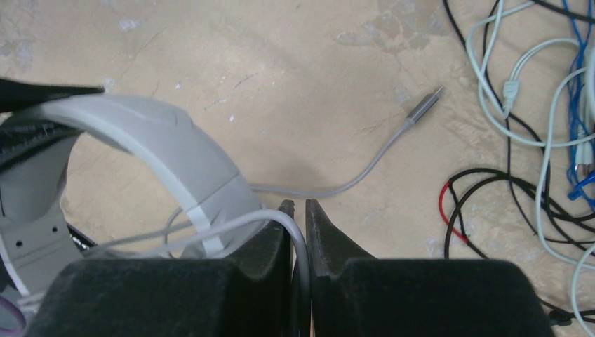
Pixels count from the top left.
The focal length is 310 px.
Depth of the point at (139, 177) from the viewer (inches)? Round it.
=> 14 in.
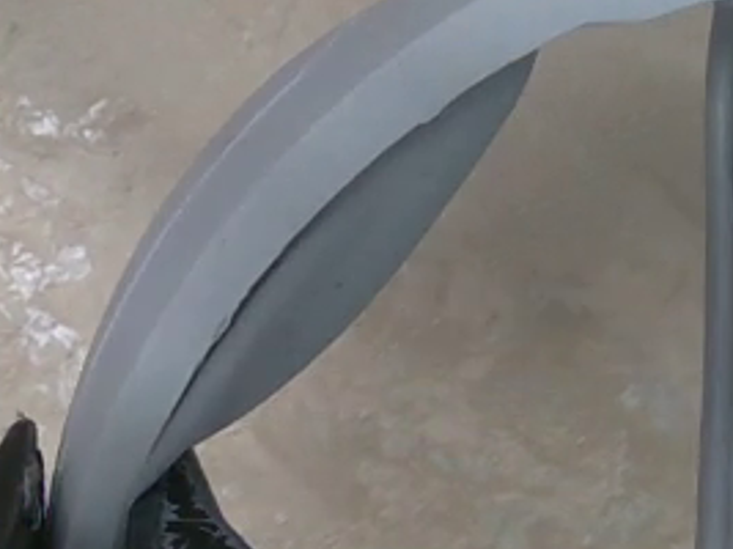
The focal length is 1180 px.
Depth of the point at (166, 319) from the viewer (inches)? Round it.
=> 4 in.
